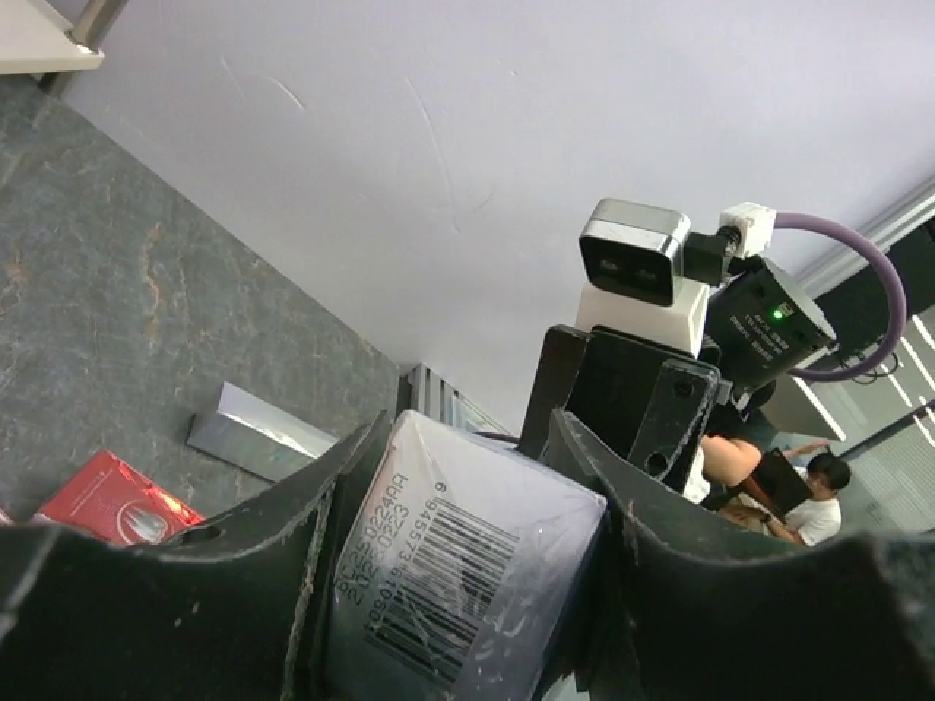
How far forward is the red box at column 108, row 500, measured from the fingertips along where the gripper points? Give it in millimeters. ~61 mm
How far forward is the silver-grey box at column 244, row 431, measured from the fingertips along where the gripper points? Give it in millimeters. ~157 mm
The silver-grey box at column 244, row 431, relative to the gripper: left side or right side? left
